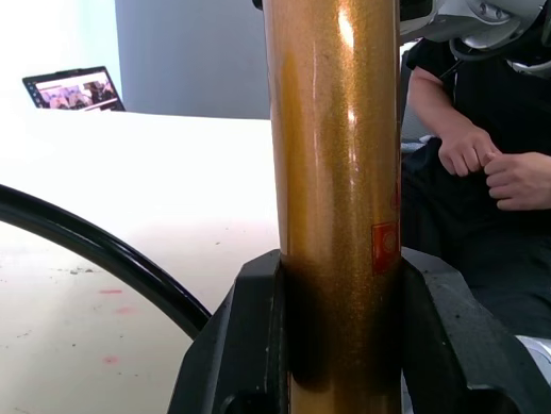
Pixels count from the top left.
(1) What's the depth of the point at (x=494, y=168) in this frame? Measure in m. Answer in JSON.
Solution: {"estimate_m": 0.675}
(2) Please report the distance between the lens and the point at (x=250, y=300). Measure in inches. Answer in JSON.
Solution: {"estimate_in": 2.9}
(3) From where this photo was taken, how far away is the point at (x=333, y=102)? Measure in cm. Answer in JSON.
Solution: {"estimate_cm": 7.7}
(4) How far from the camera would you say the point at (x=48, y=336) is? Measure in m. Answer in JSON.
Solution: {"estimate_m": 0.193}
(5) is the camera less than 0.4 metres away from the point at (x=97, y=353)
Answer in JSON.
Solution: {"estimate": true}
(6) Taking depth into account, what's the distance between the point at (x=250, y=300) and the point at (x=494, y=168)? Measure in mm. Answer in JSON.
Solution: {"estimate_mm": 709}
